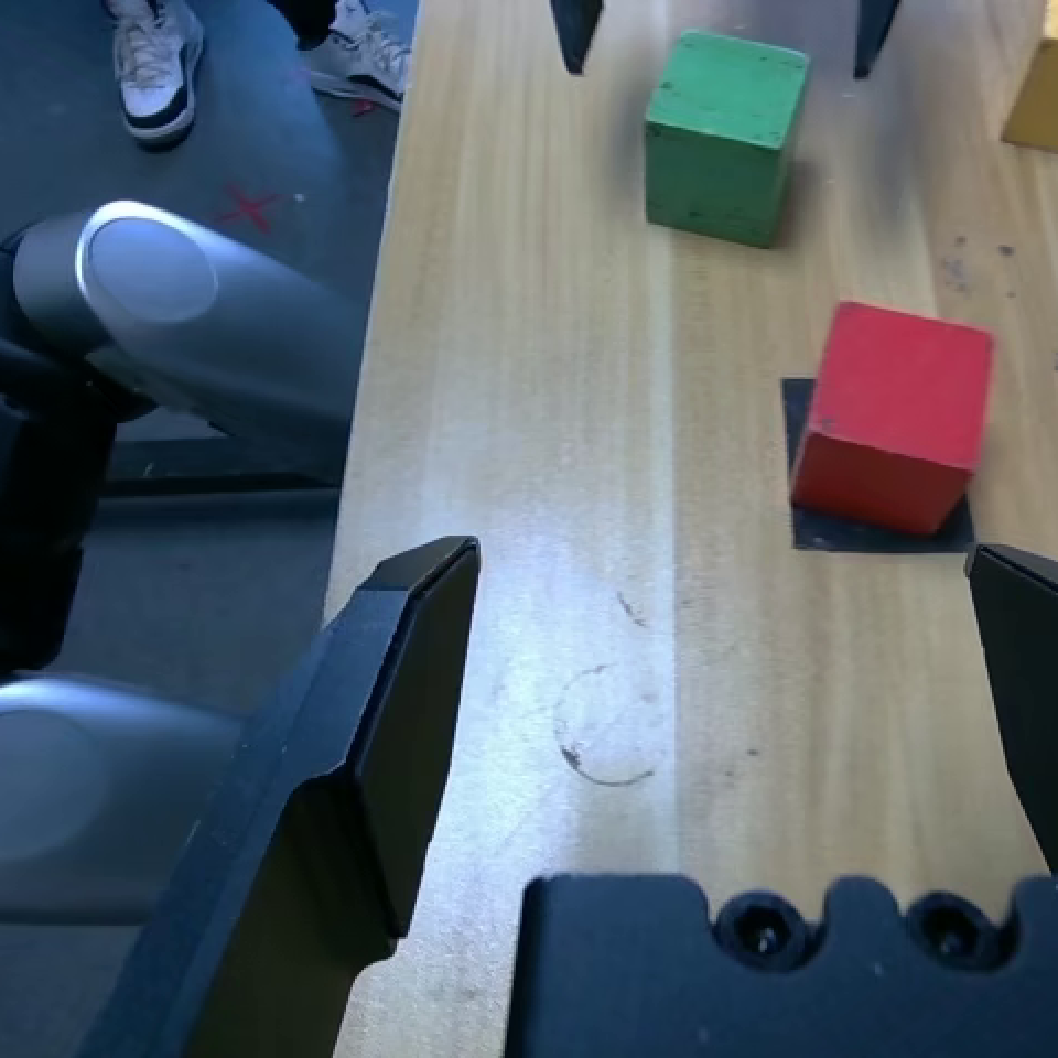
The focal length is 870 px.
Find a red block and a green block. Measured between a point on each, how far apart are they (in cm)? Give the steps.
Red block: pixel (891, 441), depth ≈ 20.7 cm
Green block: pixel (719, 126), depth ≈ 24.9 cm
Offset in the image plane ≈ 10.3 cm
Depth offset = 24.9 - 20.7 = 4.2 cm
Straight-line distance = √(offset in the image plane² + depth offset²) = √(10.3² + 4.2²) = 11.1 cm
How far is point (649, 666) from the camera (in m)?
0.223
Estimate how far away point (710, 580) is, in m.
0.233
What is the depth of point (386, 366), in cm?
26.1
